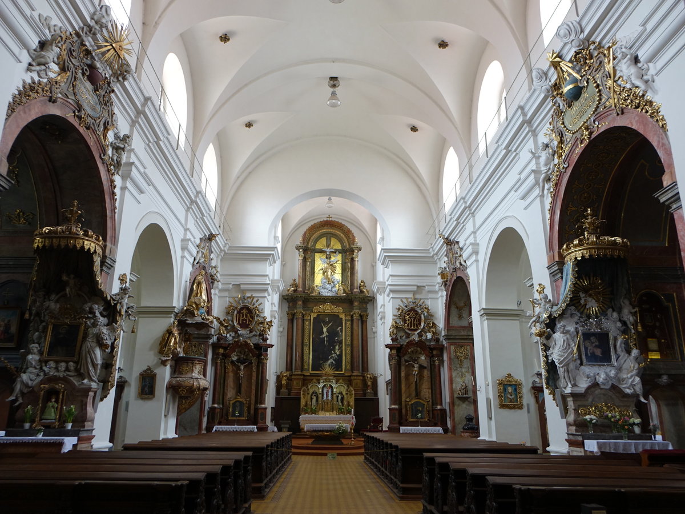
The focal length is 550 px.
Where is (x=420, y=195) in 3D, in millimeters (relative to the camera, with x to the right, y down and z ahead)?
(2471, -1964, 17453)

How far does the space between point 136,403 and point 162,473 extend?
6.69m

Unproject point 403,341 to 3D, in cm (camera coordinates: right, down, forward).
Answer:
(173, 239, 1550)

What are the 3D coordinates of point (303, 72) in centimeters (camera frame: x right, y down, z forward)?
(-95, -449, 1342)

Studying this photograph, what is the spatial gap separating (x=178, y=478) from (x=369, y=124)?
13515mm

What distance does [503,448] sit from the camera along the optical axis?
744 cm

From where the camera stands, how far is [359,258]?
81.0ft

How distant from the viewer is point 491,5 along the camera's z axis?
9.64m

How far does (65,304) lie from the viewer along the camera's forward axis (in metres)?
7.01

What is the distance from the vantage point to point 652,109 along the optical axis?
5551 millimetres

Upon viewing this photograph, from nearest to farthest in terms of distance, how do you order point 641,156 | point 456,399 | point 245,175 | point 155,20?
point 641,156, point 155,20, point 456,399, point 245,175

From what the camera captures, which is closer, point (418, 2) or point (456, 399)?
point (418, 2)

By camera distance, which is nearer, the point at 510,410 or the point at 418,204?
the point at 510,410

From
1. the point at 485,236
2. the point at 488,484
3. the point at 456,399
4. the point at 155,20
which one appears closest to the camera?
the point at 488,484

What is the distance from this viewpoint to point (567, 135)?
746 centimetres

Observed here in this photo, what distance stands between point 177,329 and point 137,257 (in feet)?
5.91

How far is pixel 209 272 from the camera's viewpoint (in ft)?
47.4

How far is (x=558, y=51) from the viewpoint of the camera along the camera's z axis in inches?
290

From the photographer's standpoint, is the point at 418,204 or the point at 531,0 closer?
the point at 531,0

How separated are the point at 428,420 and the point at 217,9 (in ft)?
36.5

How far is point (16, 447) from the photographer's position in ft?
20.3

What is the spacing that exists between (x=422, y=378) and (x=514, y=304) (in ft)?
15.5

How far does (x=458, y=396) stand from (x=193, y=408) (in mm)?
6535
